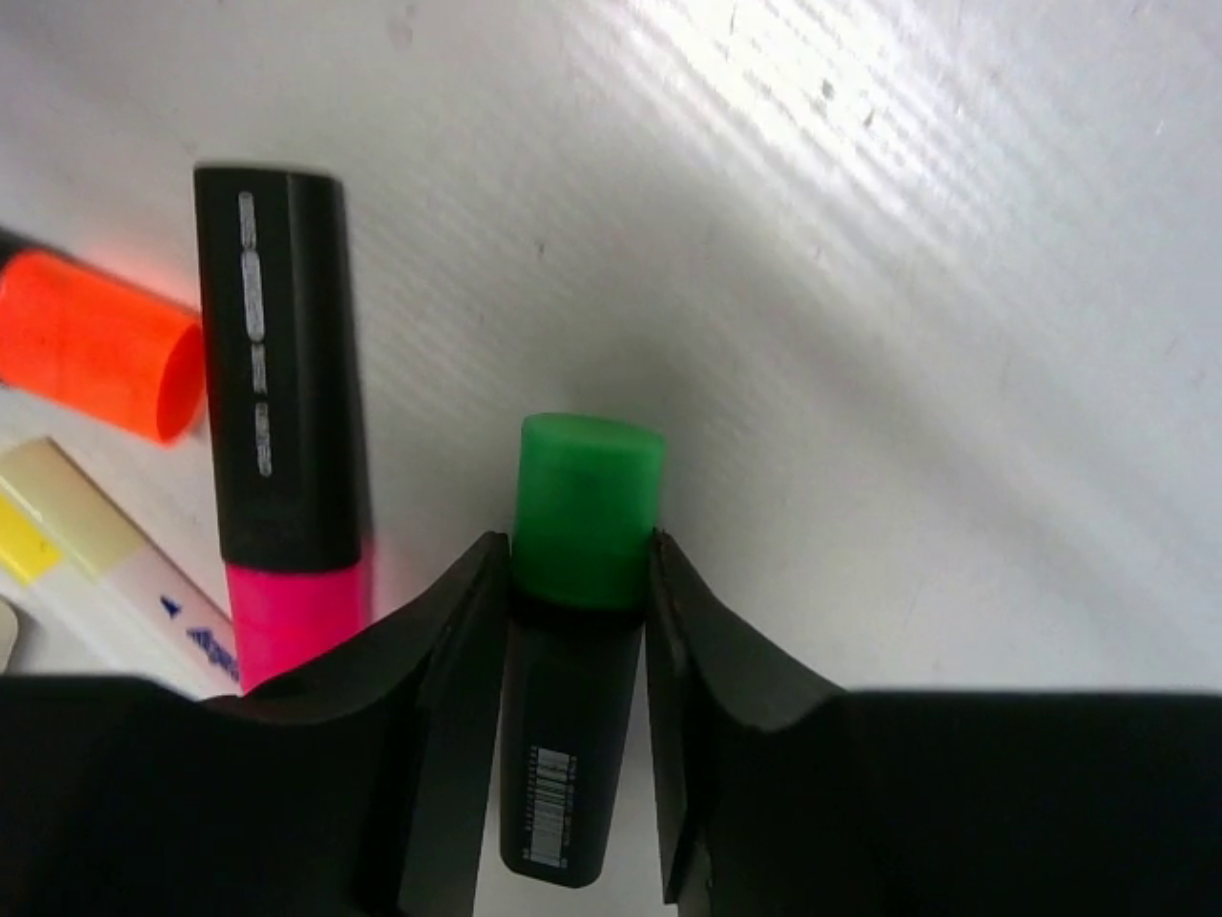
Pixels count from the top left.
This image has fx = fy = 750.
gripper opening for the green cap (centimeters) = 2.5
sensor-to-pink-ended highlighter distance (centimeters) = 13.3
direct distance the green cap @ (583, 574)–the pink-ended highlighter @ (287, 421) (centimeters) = 5.9
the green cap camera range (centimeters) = 13.3
